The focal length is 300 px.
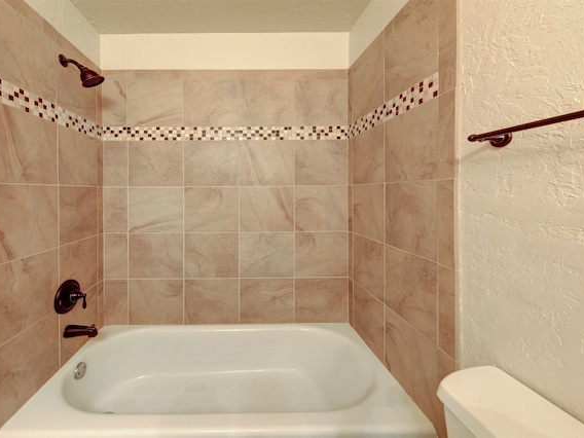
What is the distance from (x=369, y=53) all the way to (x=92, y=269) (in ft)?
5.87

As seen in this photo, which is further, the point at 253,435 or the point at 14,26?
the point at 14,26

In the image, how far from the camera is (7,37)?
3.42 ft

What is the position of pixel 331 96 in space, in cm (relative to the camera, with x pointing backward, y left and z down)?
(-171, -23, -71)

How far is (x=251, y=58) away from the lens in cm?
170

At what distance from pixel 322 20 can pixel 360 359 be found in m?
1.75

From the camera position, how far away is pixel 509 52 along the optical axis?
68 centimetres

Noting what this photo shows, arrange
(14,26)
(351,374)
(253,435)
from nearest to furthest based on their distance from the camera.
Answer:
(253,435) < (14,26) < (351,374)

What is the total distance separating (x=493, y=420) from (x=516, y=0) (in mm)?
892

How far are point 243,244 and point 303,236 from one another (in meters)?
0.36

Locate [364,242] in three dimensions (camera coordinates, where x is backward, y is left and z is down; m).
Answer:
(-1.52, -0.38, 0.12)

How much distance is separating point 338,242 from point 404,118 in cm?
83

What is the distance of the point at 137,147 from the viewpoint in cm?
170

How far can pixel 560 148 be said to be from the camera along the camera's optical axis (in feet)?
1.87

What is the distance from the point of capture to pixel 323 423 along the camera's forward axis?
91cm

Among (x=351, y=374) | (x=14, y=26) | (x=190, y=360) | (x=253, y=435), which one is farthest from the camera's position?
(x=190, y=360)

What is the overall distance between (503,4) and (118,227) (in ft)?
6.19

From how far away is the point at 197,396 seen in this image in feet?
5.03

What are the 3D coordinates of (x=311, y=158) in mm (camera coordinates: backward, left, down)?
(-1724, -113, -352)

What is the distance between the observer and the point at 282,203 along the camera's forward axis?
5.66ft

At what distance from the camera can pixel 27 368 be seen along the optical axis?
111cm

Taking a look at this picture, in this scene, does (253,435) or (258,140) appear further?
(258,140)

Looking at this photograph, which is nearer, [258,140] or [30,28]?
[30,28]
